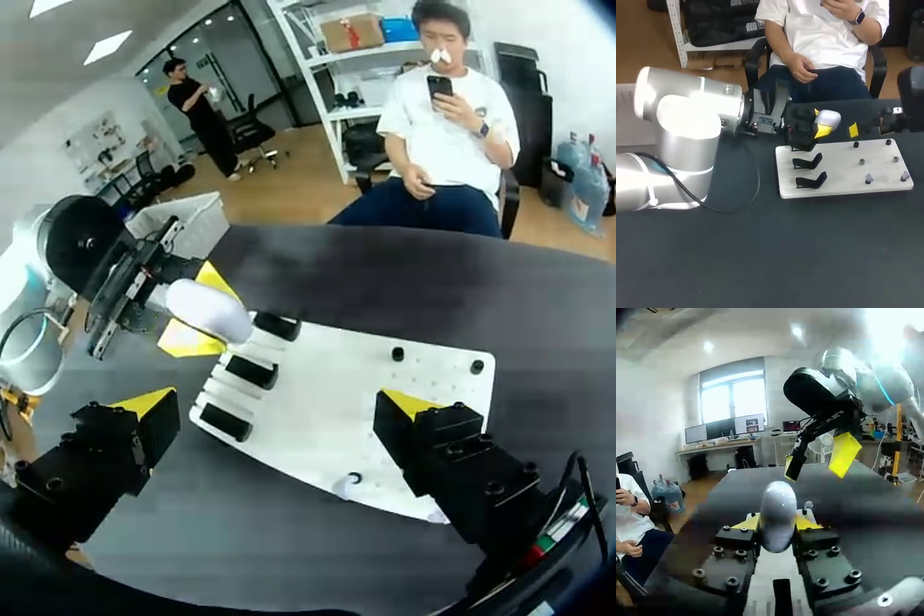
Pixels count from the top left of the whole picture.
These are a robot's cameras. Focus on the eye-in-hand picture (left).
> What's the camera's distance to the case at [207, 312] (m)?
0.145 metres
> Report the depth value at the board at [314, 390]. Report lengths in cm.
25.5 centimetres
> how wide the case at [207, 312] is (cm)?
2.5 centimetres
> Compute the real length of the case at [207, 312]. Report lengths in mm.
56 millimetres
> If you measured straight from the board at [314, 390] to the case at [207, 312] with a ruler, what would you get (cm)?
15.5 centimetres
